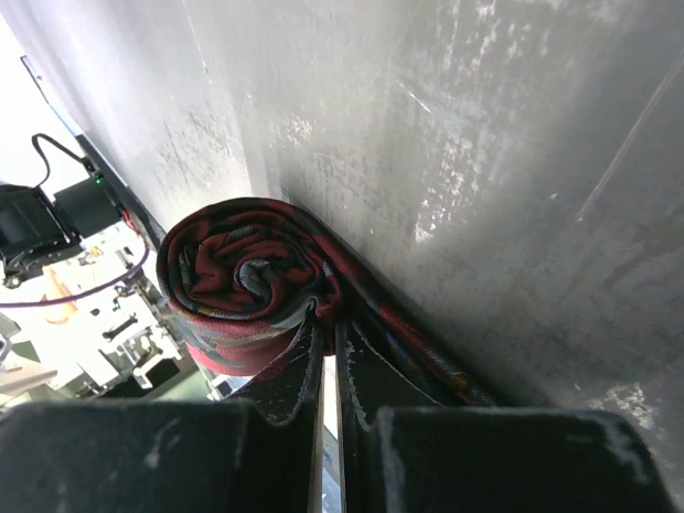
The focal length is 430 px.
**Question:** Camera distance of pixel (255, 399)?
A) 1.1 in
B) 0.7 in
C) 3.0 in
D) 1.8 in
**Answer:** C

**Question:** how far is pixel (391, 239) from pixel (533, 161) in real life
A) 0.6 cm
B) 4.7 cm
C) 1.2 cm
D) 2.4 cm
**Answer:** B

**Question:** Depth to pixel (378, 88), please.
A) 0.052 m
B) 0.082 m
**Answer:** B

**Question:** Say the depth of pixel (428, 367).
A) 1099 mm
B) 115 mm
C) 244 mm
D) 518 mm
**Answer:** B

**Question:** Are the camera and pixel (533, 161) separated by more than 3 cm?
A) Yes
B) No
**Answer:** A

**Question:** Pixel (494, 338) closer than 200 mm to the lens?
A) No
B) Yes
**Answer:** B

